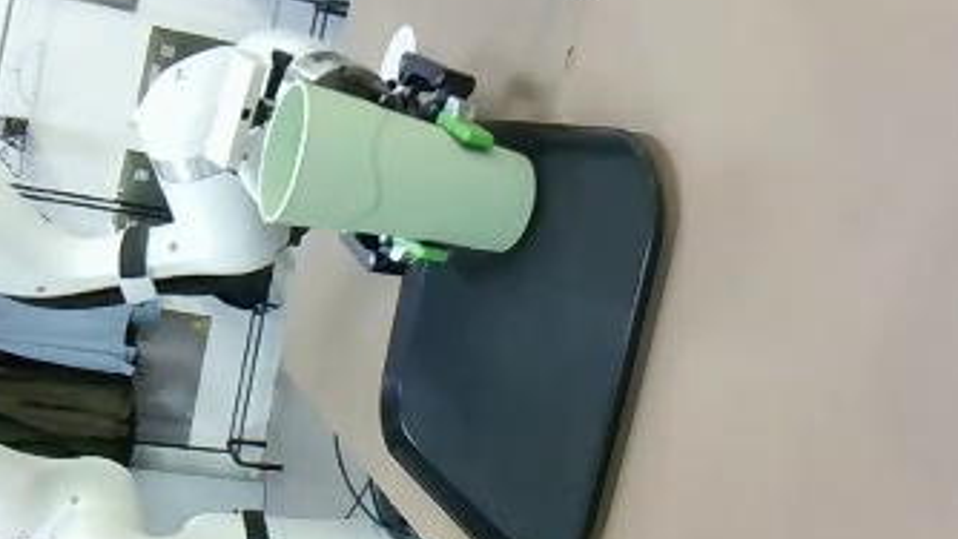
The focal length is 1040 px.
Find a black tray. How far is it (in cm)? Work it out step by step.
Position in the image: (514, 348)
Endpoints: (472, 538), (564, 127)
Size in the image = sqrt((564 - 472)^2 + (538 - 127)^2) = 421 px
True size ≈ 26.3 cm
Distance from the camera = focal length * true size / size in the image = 1040 * 26.3 / 421 = 65.0 cm
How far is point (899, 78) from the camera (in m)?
0.38
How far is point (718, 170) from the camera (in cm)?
48.4
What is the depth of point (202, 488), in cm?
452.8
